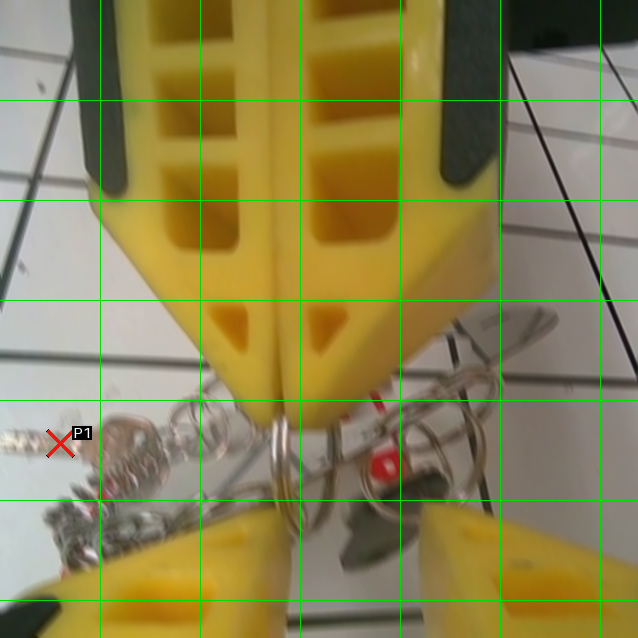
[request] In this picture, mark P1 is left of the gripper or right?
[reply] Left.
